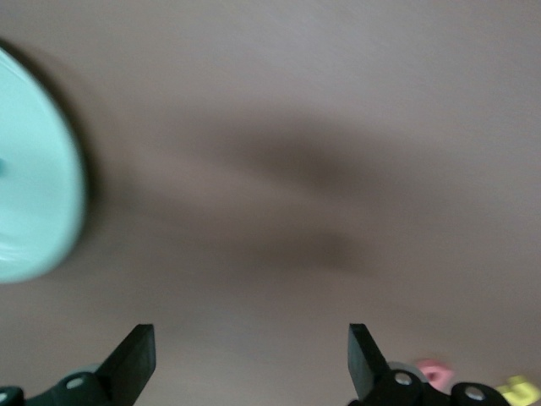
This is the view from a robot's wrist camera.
depth of the green plate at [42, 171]:
25.1 centimetres
the green plate sideways distance from gripper:
Left: 16.8 centimetres
gripper-frame vertical shift to the green plate:
Up: 8.2 centimetres
